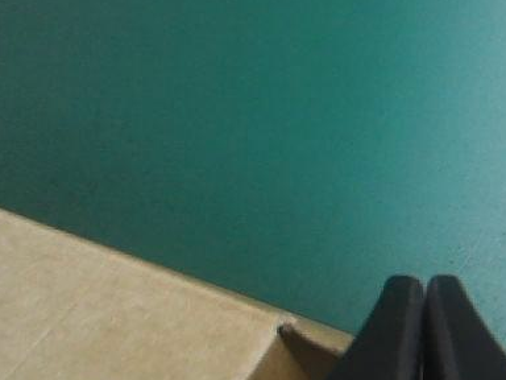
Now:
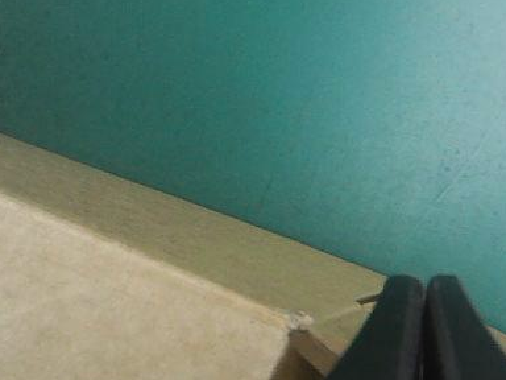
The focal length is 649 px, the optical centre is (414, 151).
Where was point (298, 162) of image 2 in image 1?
[323, 263]
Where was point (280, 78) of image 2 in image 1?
[309, 194]
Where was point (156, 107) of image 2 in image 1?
[206, 222]
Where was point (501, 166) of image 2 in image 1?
[496, 258]
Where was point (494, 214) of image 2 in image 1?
[493, 300]
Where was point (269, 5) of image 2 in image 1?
[302, 138]
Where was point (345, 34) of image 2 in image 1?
[364, 157]
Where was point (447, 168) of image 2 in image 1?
[450, 261]
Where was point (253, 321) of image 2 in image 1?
moved
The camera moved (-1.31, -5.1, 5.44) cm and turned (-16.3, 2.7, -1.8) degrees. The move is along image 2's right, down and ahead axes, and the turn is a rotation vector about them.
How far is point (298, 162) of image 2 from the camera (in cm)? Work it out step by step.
Same point in image 1: (323, 263)
Lens distortion: small
Corrected for the turn = (323, 263) rotated by (16.3, -2.7, 1.8) degrees = (292, 74)
Disparity in y = 74 - 162 = -88 px
Pixels from centre = 74 - 151 = -77 px
Depth = (focal length * move down - pixels from centre * move ahead) / disparity = (649 * (-5.1) - (-77) * 5.44) / (-88) = (-3309.9 - (-418.88)) / (-88) = -2891.02 / (-88) = 32.9 cm
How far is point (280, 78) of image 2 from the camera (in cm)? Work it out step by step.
Same point in image 1: (309, 194)
Lens distortion: small
Corrected for the turn = (309, 194) rotated by (16.3, -2.7, 1.8) degrees = (276, 3)
Disparity in y = 3 - 78 = -75 px
Pixels from centre = 3 - 151 = -148 px
Depth = (focal length * move down - pixels from centre * move ahead) / disparity = (649 * (-5.1) - (-148) * 5.44) / (-75) = (-3309.9 - (-805.12)) / (-75) = -2504.78 / (-75) = 33.4 cm
